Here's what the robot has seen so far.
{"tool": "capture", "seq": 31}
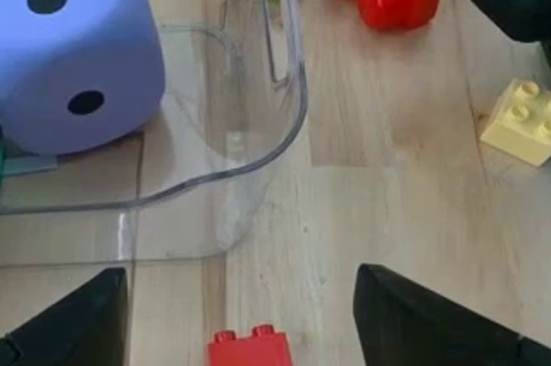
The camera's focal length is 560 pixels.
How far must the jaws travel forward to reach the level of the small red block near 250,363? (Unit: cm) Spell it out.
Eight centimetres
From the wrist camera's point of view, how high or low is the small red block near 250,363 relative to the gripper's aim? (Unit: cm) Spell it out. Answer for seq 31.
Eight centimetres down
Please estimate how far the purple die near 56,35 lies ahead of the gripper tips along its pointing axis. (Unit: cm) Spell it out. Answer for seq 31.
Fourteen centimetres
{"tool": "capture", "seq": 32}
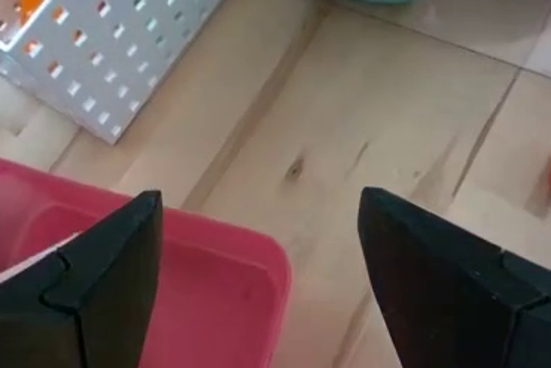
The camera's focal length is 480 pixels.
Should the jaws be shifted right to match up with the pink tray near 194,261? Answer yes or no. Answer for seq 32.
No
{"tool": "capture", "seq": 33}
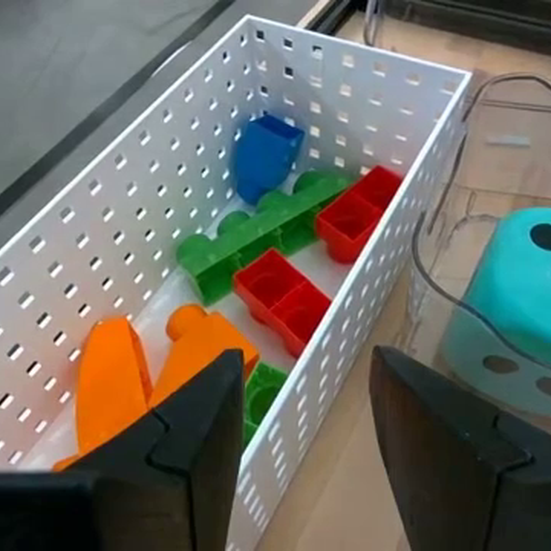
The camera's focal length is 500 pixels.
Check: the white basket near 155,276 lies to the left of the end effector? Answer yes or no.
Yes
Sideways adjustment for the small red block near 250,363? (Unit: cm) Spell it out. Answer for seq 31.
One centimetre right
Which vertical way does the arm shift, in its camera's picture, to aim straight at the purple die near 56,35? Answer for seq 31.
Up
